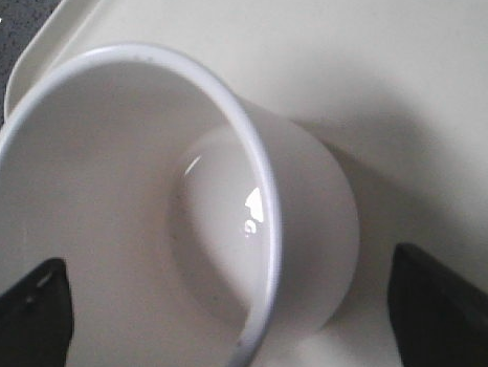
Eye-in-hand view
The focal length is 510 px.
measured fingertip distance to the white mug near <199, 216> - 95 mm
